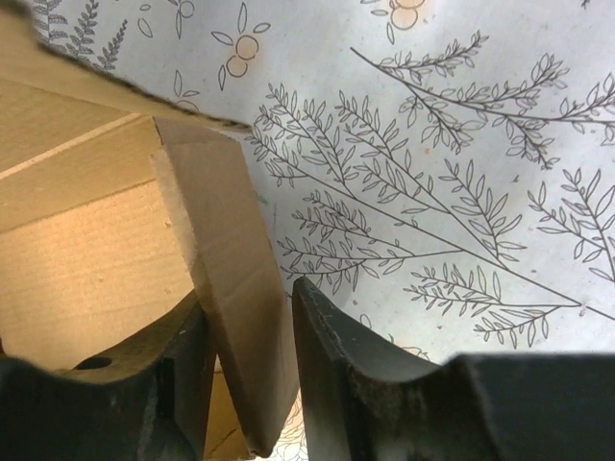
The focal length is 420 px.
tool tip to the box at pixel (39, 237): 12 cm
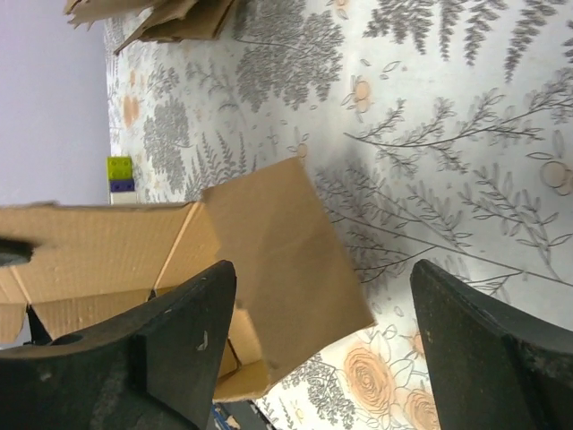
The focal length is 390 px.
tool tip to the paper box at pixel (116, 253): 15 cm
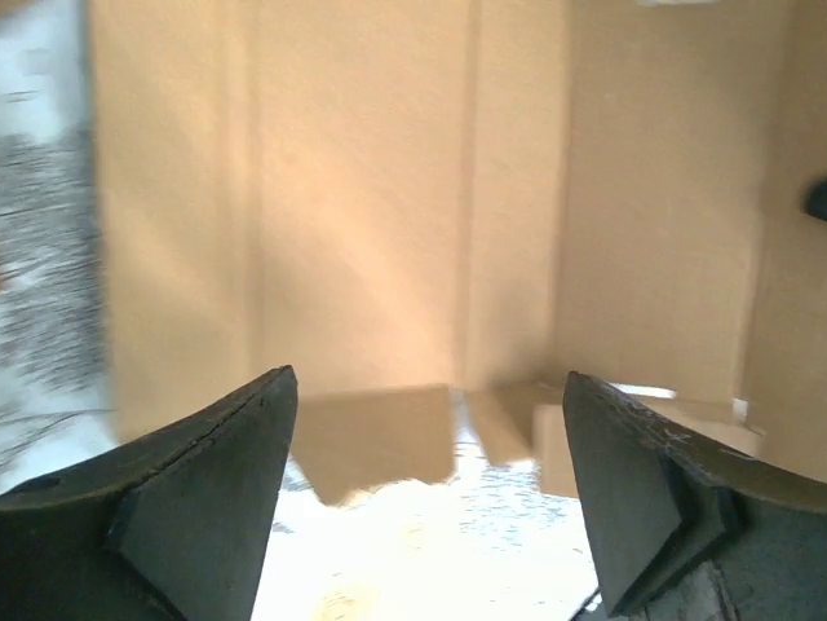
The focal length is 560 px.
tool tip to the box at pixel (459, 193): 12 cm
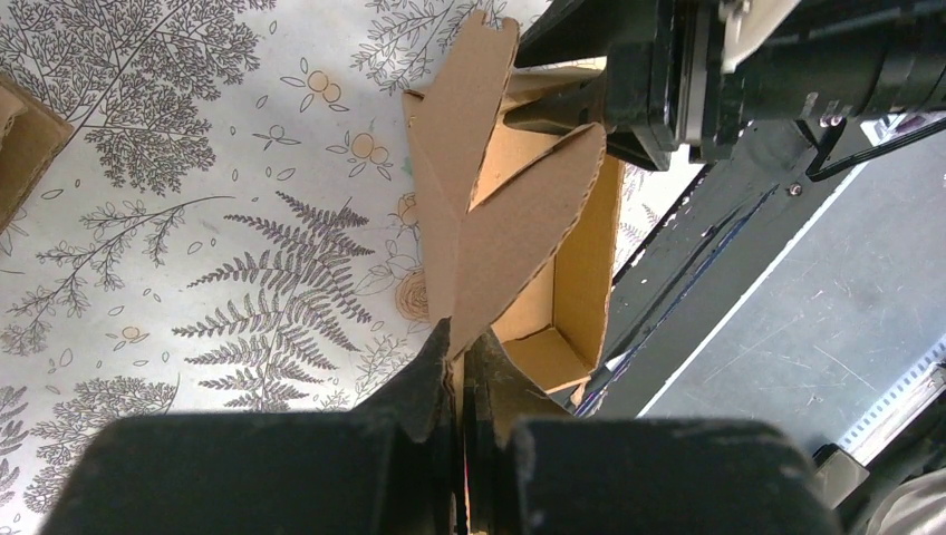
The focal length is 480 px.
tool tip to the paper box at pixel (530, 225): 5 cm
